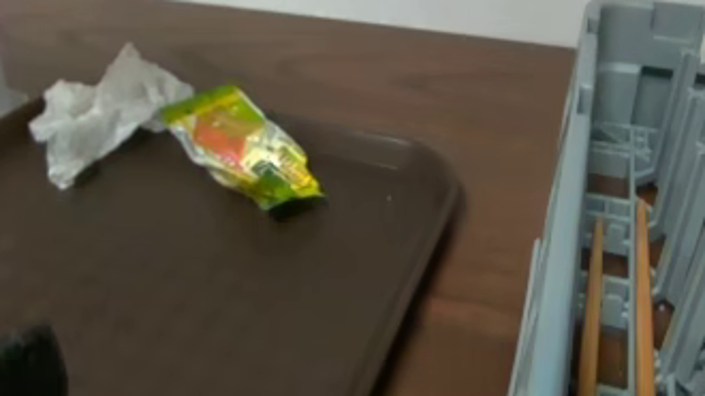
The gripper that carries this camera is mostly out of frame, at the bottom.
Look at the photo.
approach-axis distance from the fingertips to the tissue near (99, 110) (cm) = 32.7
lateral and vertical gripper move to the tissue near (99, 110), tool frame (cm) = left 18.6 and down 10.1
